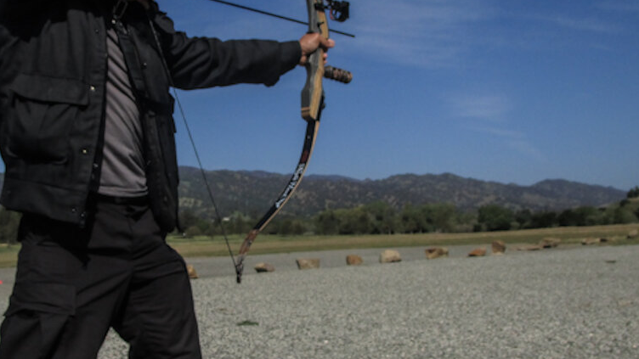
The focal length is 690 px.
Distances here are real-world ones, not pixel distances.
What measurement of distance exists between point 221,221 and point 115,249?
0.81 m

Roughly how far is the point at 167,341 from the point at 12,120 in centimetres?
92

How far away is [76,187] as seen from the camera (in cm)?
224

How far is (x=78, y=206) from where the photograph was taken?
2230 mm

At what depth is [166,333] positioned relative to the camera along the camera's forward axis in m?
2.56

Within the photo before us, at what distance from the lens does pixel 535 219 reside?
3139cm

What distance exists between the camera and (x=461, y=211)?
3113 cm

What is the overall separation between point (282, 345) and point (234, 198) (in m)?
3.79

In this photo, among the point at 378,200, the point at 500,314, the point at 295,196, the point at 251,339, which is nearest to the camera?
the point at 295,196

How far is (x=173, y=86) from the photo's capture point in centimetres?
277

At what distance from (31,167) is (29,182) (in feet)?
0.16

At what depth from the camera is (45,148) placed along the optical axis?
2228 millimetres

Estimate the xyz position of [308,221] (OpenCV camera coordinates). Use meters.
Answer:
(-0.45, 1.69, 28.48)

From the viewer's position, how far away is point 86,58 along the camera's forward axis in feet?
7.72

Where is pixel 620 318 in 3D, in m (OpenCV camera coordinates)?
(3.54, 1.64, 7.94)

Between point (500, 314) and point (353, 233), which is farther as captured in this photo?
point (353, 233)

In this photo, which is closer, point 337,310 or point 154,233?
point 154,233

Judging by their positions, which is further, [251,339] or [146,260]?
[251,339]

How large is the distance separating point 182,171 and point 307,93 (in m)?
0.74

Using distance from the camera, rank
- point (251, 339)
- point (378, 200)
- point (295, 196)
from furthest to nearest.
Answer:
point (378, 200) → point (251, 339) → point (295, 196)

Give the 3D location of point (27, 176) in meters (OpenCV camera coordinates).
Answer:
(-0.91, -0.01, 2.27)

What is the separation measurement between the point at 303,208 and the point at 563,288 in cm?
879

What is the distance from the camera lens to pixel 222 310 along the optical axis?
376 inches
